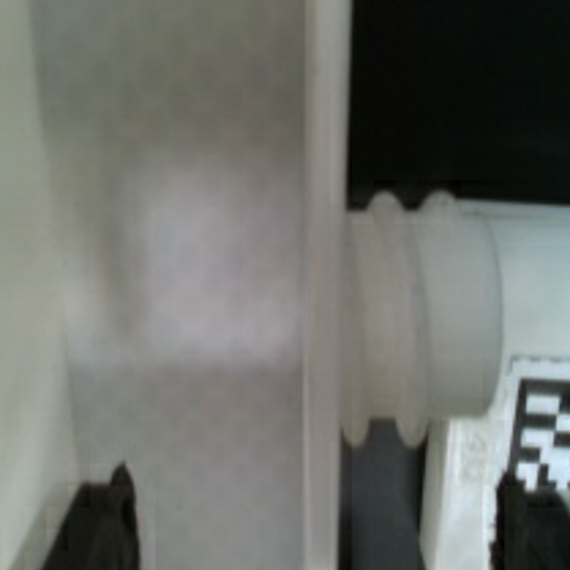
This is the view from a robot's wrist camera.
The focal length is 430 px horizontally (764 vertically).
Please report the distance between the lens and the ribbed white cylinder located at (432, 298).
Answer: about 2.6 in
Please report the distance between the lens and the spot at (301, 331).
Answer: about 4.2 in
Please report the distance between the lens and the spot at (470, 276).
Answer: about 2.7 in
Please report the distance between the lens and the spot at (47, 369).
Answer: about 4.2 in
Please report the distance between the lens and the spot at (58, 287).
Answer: about 4.1 in
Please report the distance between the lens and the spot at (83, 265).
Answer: about 4.1 in
